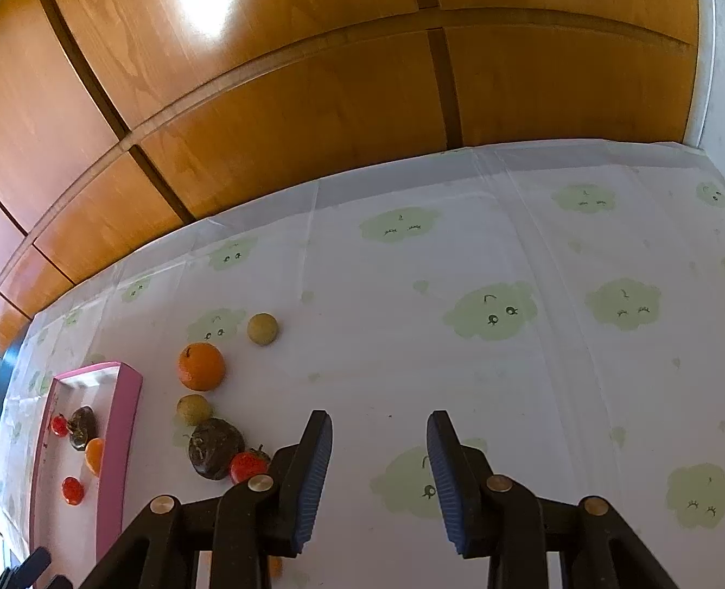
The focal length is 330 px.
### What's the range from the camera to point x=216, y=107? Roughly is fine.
Around 12 in.

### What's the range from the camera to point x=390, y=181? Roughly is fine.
Around 13 in.

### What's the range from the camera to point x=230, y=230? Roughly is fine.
Around 15 in.

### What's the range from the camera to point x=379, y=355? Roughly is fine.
Around 9 in.

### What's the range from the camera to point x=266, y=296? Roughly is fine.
Around 11 in.

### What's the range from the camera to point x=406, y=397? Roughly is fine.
Around 8 in.

